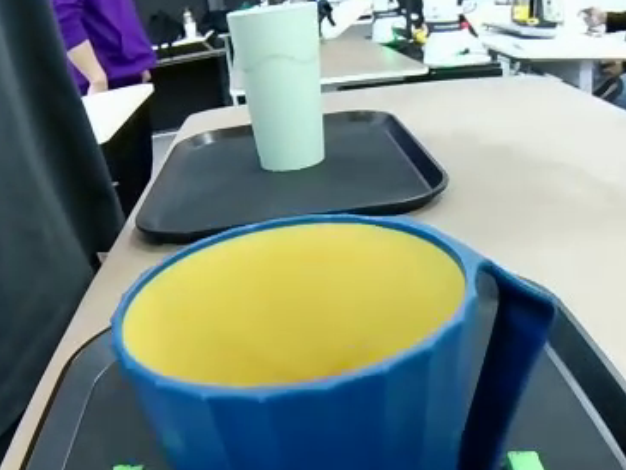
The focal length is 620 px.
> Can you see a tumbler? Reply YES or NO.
YES
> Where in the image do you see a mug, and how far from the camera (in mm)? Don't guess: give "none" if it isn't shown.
(313, 431), 100 millimetres
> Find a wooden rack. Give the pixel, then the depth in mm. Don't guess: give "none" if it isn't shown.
none
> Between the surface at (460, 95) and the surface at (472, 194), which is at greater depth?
the surface at (460, 95)
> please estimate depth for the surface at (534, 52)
approximately 1900 millimetres
